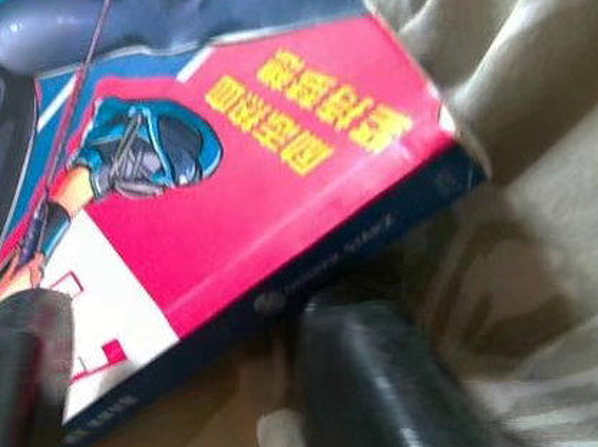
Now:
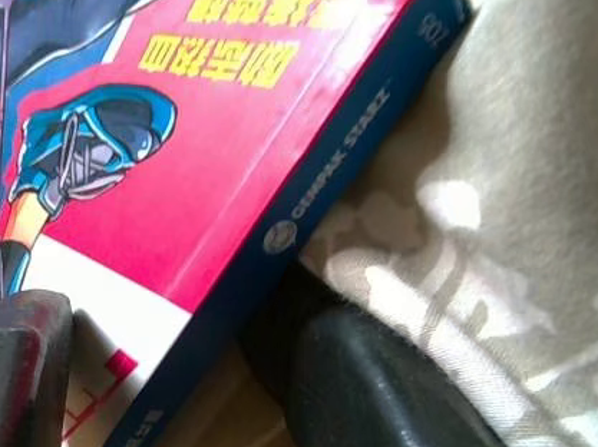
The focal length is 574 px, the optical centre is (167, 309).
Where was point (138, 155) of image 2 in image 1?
moved
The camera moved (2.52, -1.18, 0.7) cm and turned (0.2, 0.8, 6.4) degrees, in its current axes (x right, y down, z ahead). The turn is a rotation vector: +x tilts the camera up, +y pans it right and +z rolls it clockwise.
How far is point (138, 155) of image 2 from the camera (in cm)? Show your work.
Same point in image 1: it moved, so can't triangulate
Estimated depth ~ 9.7 cm
